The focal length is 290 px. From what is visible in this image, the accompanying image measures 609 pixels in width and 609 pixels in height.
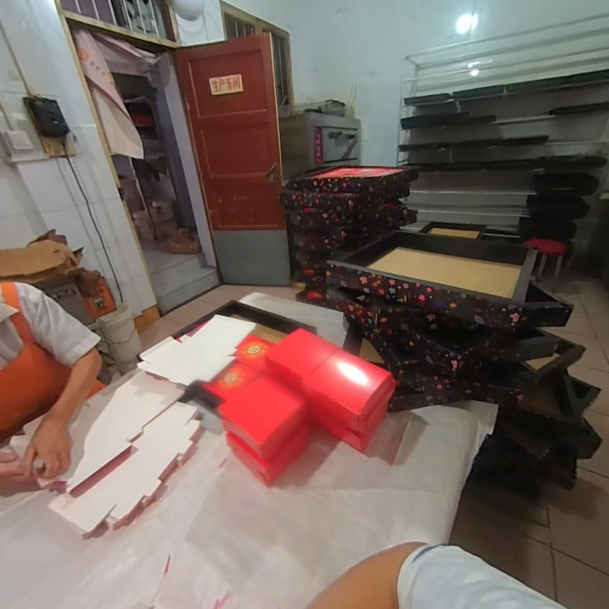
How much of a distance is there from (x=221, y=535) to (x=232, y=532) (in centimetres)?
2.0

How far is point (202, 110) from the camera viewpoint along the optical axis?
7.253 feet

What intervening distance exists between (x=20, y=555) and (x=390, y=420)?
30.54 inches

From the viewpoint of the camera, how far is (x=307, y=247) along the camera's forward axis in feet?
4.147

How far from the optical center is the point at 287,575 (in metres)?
0.469

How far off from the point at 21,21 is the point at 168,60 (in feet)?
3.075

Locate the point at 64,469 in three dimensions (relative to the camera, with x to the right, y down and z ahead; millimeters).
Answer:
(-516, 355, 619)

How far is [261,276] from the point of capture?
292.6cm

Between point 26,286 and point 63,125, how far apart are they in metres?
1.411

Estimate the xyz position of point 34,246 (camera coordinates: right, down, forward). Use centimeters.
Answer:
(-139.5, -30.1, 149.0)

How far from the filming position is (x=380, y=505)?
1.793 feet

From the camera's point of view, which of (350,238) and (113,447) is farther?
(350,238)

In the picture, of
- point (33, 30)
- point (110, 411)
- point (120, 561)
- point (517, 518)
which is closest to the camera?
point (120, 561)

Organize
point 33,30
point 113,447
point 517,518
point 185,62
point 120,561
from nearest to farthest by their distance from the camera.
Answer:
point 120,561, point 113,447, point 517,518, point 33,30, point 185,62

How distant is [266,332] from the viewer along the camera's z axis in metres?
1.137

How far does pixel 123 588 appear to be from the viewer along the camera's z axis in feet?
1.540

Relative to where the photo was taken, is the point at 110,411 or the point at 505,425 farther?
the point at 505,425

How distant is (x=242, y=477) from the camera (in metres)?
0.611

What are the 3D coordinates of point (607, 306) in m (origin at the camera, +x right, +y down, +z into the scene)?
(1.806, 0.012, 1.715)

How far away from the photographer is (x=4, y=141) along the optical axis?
1.452 metres

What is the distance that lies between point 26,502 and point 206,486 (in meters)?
0.377

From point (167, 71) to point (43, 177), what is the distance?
121.4 centimetres
